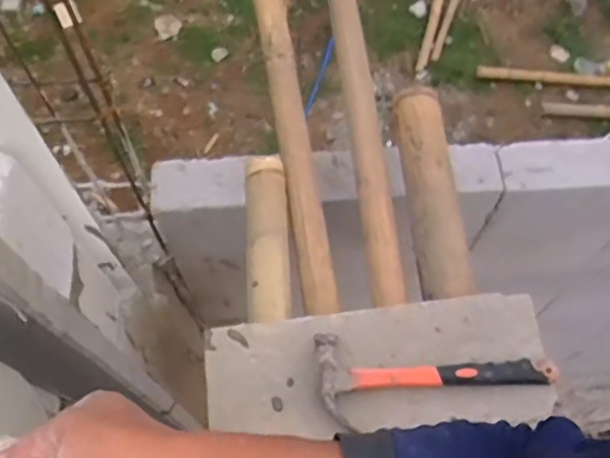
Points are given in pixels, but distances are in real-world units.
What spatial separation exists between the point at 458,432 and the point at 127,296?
721 mm

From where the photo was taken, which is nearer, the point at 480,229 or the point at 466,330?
the point at 466,330

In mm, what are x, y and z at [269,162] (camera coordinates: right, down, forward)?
(-49, -91, 874)

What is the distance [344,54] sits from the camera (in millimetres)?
1047

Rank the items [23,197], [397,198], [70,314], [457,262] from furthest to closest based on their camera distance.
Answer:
1. [397,198]
2. [457,262]
3. [23,197]
4. [70,314]

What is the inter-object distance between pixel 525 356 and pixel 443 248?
177mm

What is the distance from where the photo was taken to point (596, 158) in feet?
3.740

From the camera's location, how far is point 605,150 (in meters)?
1.123

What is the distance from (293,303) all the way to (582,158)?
645 millimetres

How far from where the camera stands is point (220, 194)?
106.8 cm

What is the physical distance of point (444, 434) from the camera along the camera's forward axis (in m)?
0.406

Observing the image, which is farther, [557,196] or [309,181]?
[557,196]

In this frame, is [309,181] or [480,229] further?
[480,229]

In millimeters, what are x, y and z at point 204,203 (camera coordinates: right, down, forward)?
(-170, -43, 1068)

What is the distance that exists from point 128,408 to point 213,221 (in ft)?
2.351

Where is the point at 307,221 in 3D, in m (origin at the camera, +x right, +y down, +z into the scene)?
(0.004, -0.010, 0.864)

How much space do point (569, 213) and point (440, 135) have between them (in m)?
0.530

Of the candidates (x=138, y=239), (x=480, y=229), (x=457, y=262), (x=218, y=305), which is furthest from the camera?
(x=218, y=305)

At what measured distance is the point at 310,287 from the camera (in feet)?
2.752

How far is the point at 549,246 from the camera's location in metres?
1.434

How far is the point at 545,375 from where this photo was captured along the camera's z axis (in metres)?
0.730

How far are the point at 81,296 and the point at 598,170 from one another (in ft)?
3.012

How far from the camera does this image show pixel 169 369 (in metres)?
1.284
